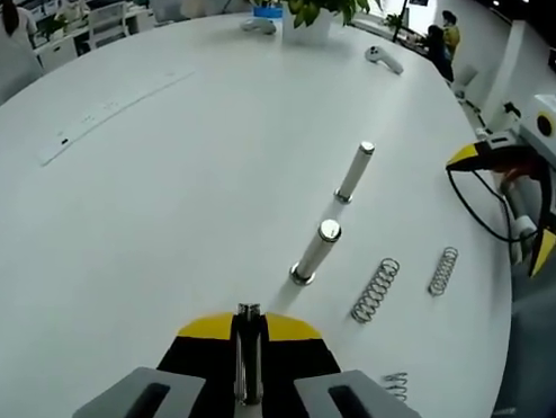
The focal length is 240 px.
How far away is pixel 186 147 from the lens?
22.2 cm

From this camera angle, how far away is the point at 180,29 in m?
0.643

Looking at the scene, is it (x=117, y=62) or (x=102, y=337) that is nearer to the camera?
(x=102, y=337)

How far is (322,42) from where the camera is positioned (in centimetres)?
58.5

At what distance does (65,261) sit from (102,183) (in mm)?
85

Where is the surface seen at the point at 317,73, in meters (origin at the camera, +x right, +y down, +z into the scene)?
(0.084, -0.263, 0.408)

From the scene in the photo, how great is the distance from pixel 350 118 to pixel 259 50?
334mm

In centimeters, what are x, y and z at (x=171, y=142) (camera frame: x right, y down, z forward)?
(-11.1, -7.0, 22.4)

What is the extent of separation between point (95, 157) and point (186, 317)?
20.1 centimetres

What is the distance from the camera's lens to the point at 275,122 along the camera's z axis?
0.885 ft

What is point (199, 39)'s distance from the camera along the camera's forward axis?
521 mm

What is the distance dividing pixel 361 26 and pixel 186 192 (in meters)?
3.604

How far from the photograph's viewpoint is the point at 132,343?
11.0 centimetres

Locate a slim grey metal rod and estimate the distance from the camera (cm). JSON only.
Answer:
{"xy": [250, 350], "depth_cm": 10.1}

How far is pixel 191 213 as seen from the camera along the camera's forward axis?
0.176m

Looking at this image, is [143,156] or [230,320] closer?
[230,320]

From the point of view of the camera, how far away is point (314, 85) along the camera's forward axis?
36.5cm

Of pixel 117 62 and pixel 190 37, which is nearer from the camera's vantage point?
pixel 117 62
